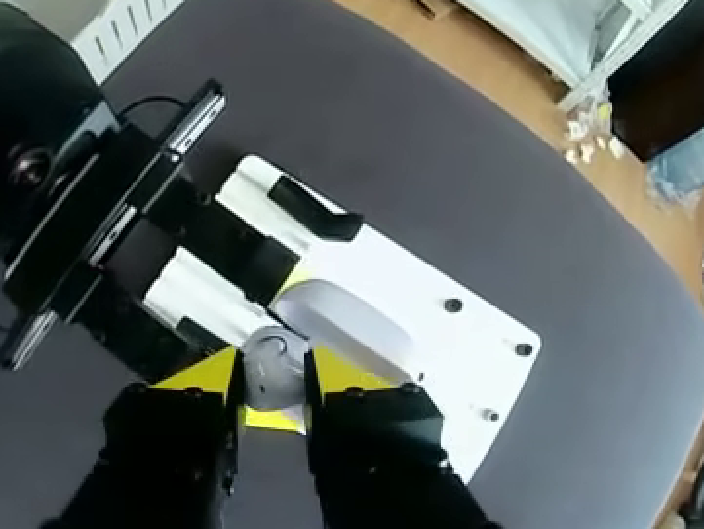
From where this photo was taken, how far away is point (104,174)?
In this image, the depth of point (104,174) is roughly 118mm.

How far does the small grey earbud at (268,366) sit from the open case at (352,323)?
Measured point to point, the open case at (352,323) and the small grey earbud at (268,366) are 26mm apart.

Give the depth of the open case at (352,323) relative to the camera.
The open case at (352,323) is at a depth of 114mm.

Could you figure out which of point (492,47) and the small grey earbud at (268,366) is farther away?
Comparing point (492,47) with the small grey earbud at (268,366), the object at greater depth is point (492,47).

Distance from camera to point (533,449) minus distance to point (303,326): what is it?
The offset in depth of point (533,449) relative to point (303,326) is 216mm.

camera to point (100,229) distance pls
From where the picture was taken, point (100,229) is about 118mm away.

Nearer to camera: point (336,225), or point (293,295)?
Looking at point (336,225) and point (293,295), what sits nearer the lens is point (293,295).

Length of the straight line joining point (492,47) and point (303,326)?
Going straight from point (492,47) to point (303,326) covers 1549mm.

